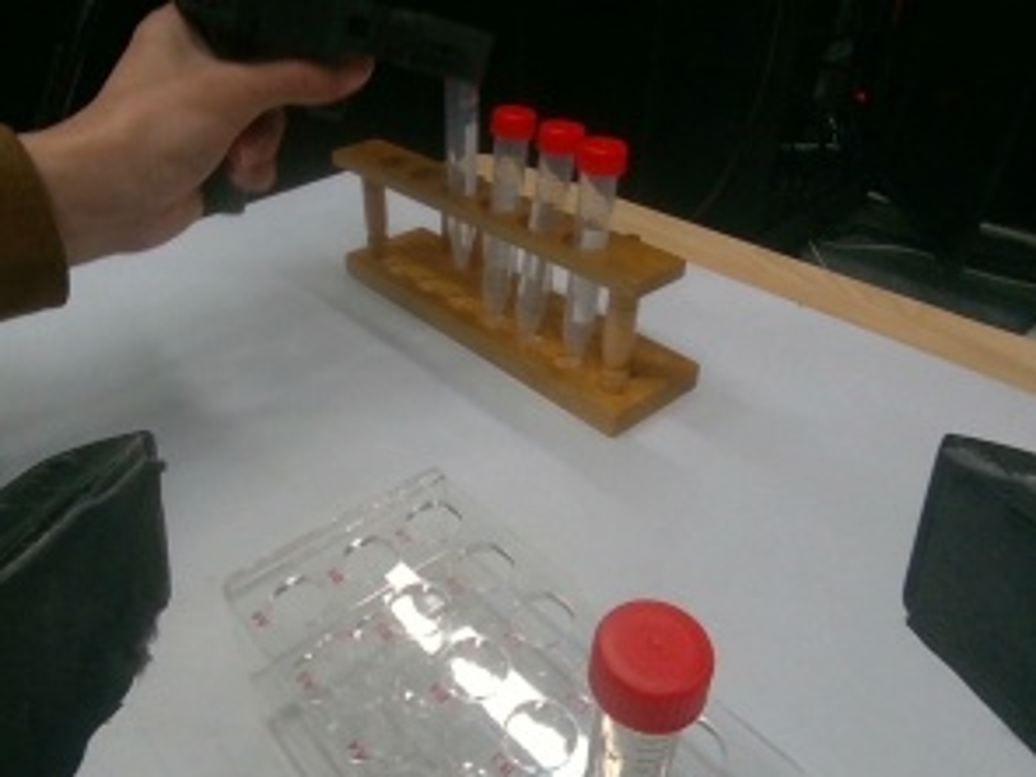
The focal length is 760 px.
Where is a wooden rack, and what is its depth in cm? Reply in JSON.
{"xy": [631, 376], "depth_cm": 39.3}
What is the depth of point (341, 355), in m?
0.444
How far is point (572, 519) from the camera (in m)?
0.333
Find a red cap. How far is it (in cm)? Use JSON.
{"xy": [652, 670], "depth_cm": 12.8}
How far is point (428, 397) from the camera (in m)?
0.408
